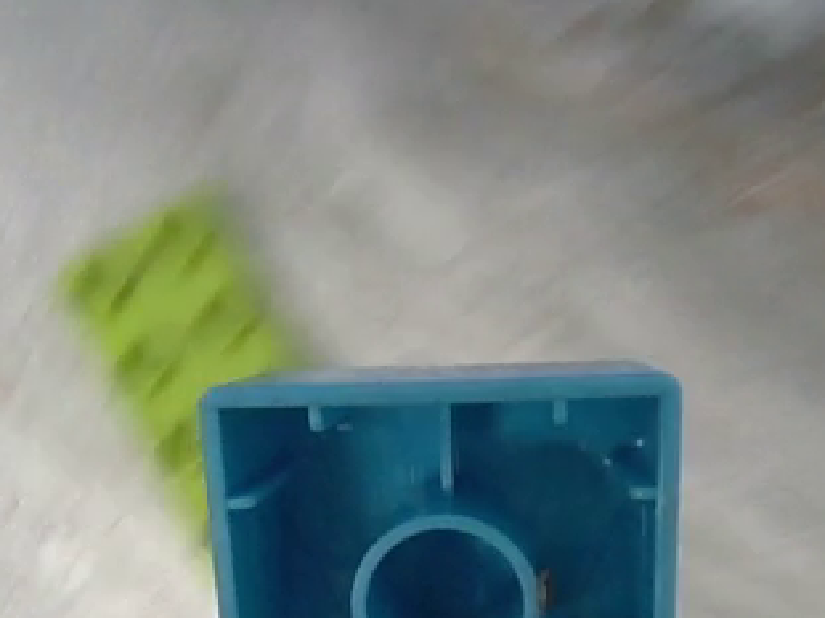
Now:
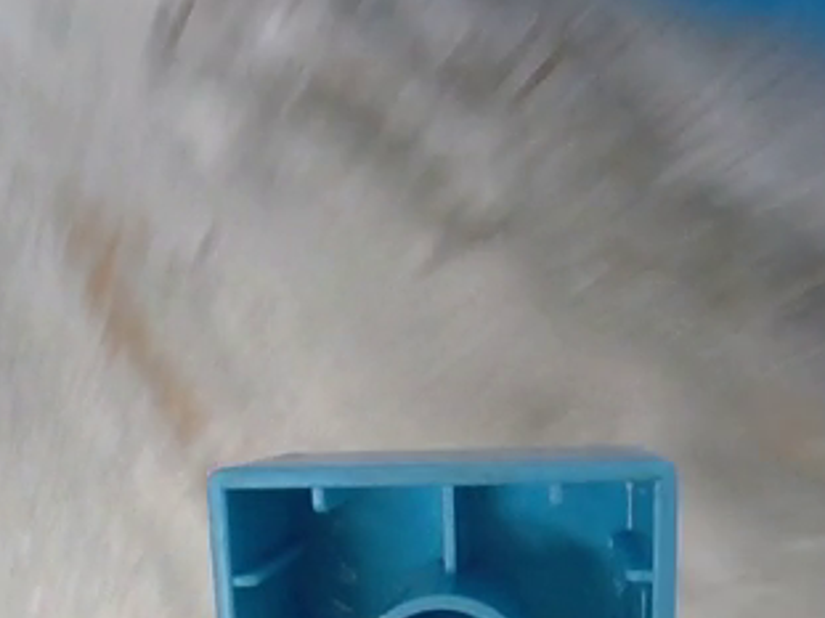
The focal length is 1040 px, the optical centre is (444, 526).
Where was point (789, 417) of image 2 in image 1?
[505, 41]
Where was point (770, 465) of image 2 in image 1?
[492, 103]
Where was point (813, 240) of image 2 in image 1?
out of view
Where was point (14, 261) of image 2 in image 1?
out of view
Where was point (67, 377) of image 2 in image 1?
out of view
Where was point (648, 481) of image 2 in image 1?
moved
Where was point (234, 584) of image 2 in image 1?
moved
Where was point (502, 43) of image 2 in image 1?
out of view
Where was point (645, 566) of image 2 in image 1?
moved
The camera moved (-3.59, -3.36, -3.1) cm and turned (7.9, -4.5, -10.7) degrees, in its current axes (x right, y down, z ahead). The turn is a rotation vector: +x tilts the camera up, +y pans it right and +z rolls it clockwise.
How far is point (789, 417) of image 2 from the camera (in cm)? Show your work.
Same point in image 1: (505, 41)
Lens distortion: small
With the camera's turn undone = (505, 41) rotated by (-7.9, 4.5, 10.7) degrees = (655, 227)
Shift in y = 227 − 417 = -190 px
Pixels from centre = 227 − 526 = -299 px
Depth = (focal length × move down − pixels from centre × move ahead) / shift = (1040 × (-3.36) − (-299) × (-3.1)) / (-190) = (-3494.4 − 926.9) / (-190) = -4421.3 / (-190) = 23.3 cm
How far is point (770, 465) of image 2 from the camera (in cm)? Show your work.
Same point in image 1: (492, 103)
Lens distortion: small
With the camera's turn undone = (492, 103) rotated by (-7.9, 4.5, 10.7) degrees = (632, 281)
Shift in y = 281 − 465 = -184 px
Pixels from centre = 281 − 526 = -245 px
Depth = (focal length × move down − pixels from centre × move ahead) / shift = (1040 × (-3.36) − (-245) × (-3.1)) / (-184) = (-3494.4 − 759.5) / (-184) = -4253.9 / (-184) = 23.1 cm
